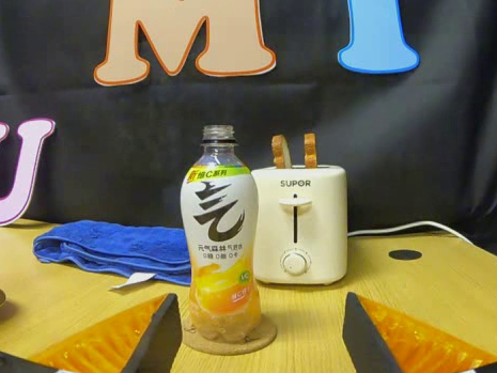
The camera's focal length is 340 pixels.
1. A crop window is centered on the bottle at (219, 205). To re-center it on the white toaster at (299, 227), which way should it slide, right or left?
right
2. If the white toaster at (299, 227) were picked up and set down right beside the bottle at (219, 205), would it have moved mostly away from the camera or toward the camera?
toward the camera
3. Would a student be correct in claiming the camera is closer to the white toaster at (299, 227) than to the bottle at (219, 205)?
no
4. Tap the white toaster at (299, 227) on its right side, camera view. Does the white toaster at (299, 227) end up closer or farther, relative to the bottle at (219, 205)?
closer
